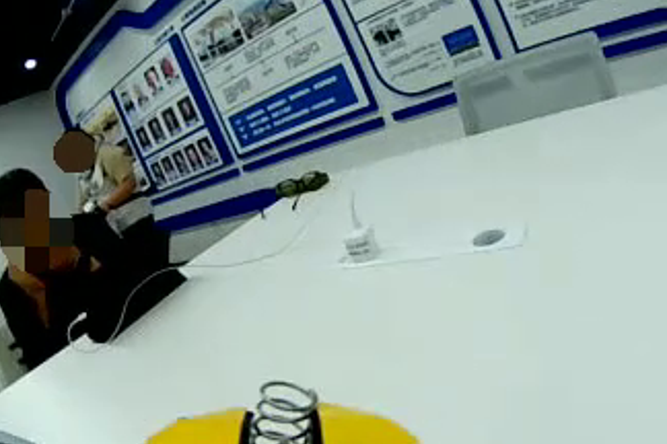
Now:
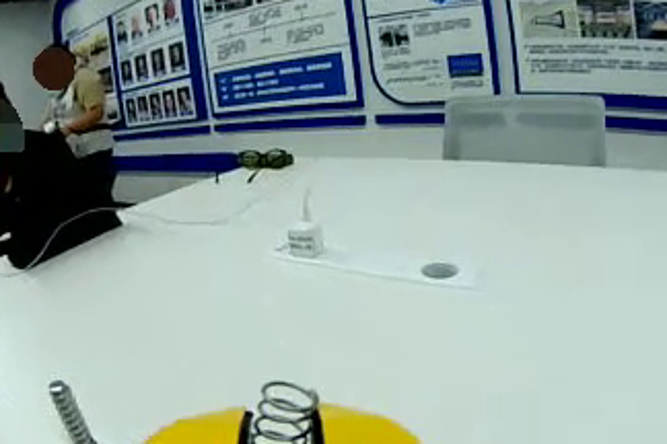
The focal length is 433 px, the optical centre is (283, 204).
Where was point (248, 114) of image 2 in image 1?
[271, 146]
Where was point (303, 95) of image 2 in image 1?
[319, 114]
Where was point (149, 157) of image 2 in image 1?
[190, 212]
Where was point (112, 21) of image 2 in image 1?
[115, 94]
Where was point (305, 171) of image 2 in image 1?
[342, 184]
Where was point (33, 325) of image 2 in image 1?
[134, 387]
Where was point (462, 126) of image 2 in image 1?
[474, 99]
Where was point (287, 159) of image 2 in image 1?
[322, 178]
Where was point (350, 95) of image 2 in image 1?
[363, 101]
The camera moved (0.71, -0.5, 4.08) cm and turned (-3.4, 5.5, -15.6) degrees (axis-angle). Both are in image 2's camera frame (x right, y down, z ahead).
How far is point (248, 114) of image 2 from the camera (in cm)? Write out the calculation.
In image 1: (271, 146)
Lens distortion: small
Without the rotation = (271, 146) rotated by (3.4, -5.5, 15.6) degrees = (249, 113)
Shift in x = 249 - 248 = 1 px, too small to triangulate
Estimated depth ≈ 286.4 cm
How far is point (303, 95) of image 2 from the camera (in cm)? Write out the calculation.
In image 1: (319, 114)
Lens distortion: small
Without the rotation = (319, 114) rotated by (3.4, -5.5, 15.6) degrees = (305, 95)
Shift in x = 305 - 303 = 2 px, too small to triangulate
Estimated depth ≈ 255.2 cm
